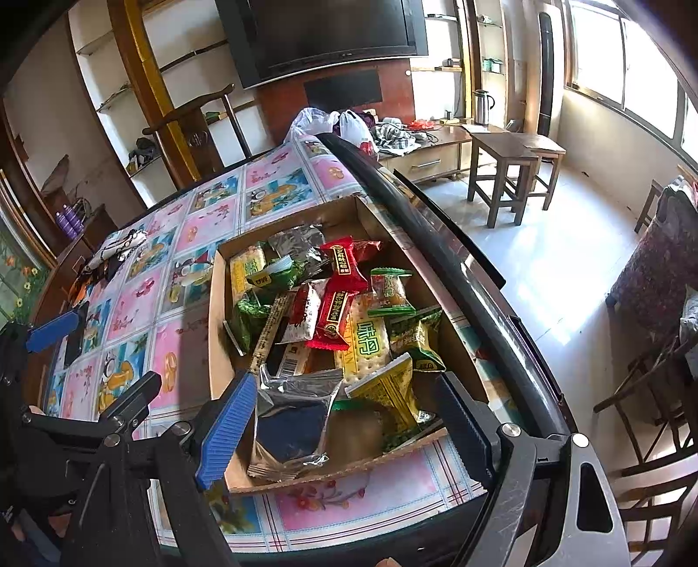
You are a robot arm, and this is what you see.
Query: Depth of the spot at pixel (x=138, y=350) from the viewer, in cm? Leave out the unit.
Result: 29.9
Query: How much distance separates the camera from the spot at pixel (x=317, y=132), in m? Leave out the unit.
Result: 1.269
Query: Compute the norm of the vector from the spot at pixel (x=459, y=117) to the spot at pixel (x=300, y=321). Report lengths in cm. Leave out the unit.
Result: 239.8
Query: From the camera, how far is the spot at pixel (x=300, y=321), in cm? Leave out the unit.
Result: 22.4
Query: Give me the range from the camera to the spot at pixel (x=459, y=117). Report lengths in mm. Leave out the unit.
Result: 1725
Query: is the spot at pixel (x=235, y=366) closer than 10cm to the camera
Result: no
